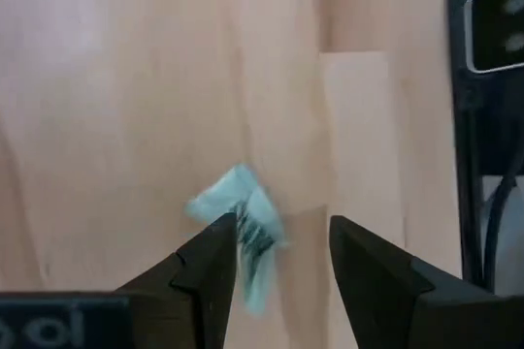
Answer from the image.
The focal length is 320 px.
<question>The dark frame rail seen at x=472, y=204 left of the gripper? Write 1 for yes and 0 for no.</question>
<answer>0</answer>
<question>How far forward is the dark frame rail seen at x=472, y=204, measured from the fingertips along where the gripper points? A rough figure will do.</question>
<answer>92 mm.</answer>
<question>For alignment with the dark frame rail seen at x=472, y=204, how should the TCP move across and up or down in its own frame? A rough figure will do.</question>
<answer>Right by 130 mm and down by 32 mm.</answer>
